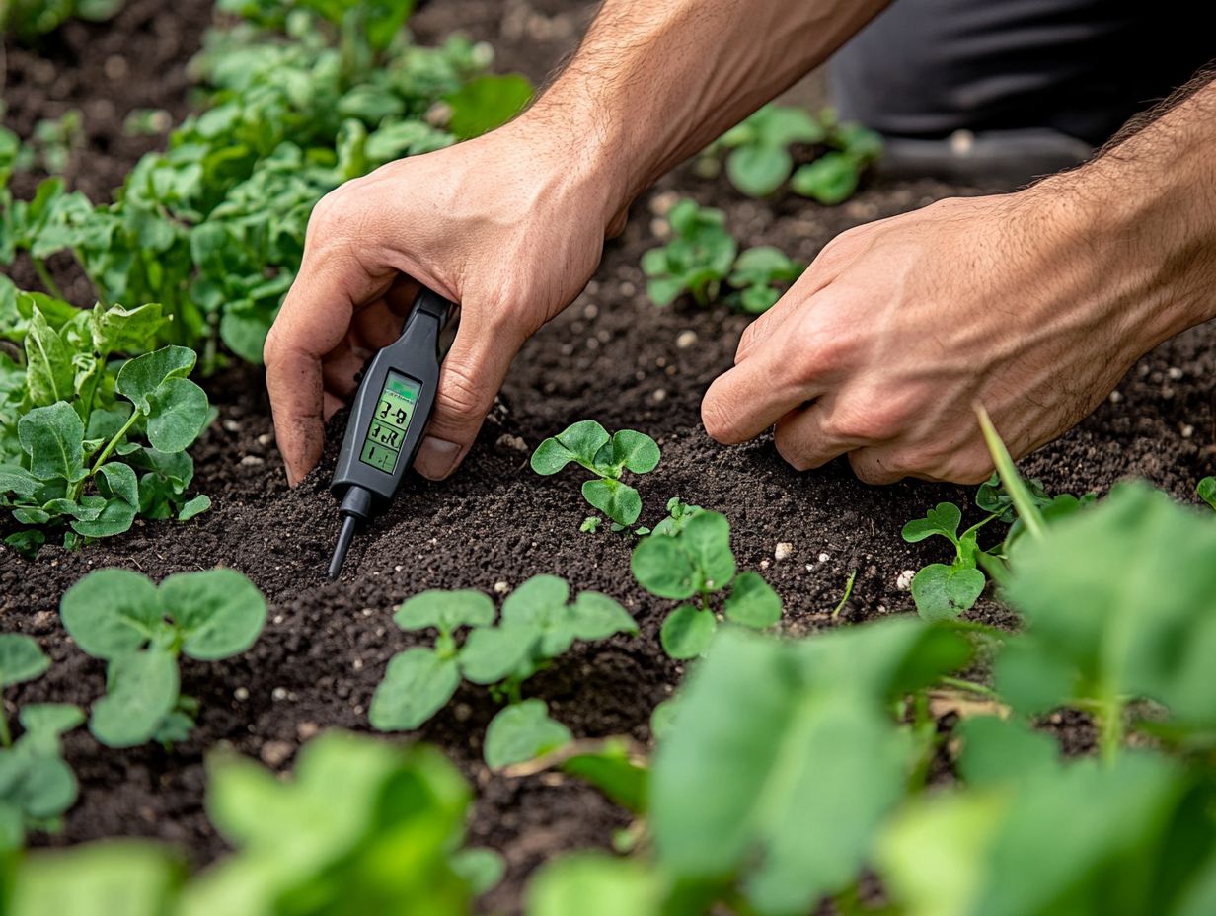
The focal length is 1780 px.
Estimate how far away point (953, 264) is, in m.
0.551
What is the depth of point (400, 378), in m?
0.577
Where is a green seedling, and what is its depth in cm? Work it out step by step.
Pixel: (491, 653)
Edge pixels: (371, 705), (619, 605)
Size in the image = sqrt((619 - 371)^2 + (705 - 605)^2) = 267 px
Physical size ≈ 7.1 cm
Depth = focal length * physical size / size in the image = 1780 * 7.1 / 267 = 47.3 cm
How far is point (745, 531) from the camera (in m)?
0.572
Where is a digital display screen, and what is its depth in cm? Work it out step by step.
Pixel: (391, 422)
Edge pixels: (376, 467), (404, 376)
Size in the image = sqrt((404 - 376)^2 + (467 - 376)^2) = 95 px
Physical size ≈ 3.1 cm
Depth = focal length * physical size / size in the image = 1780 * 3.1 / 95 = 58.1 cm
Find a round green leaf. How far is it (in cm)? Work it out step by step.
Pixel: (214, 612)
Edge pixels: (161, 589), (261, 632)
Size in the image = sqrt((261 - 161)^2 + (632 - 589)^2) = 109 px
Physical size ≈ 2.8 cm
Depth = focal length * physical size / size in the image = 1780 * 2.8 / 109 = 45.7 cm
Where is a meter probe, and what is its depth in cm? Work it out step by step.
Pixel: (388, 418)
Edge pixels: (330, 575), (436, 293)
Size in the image = sqrt((436 - 330)^2 + (575 - 293)^2) = 301 px
Physical size ≈ 9.8 cm
Depth = focal length * physical size / size in the image = 1780 * 9.8 / 301 = 58.0 cm
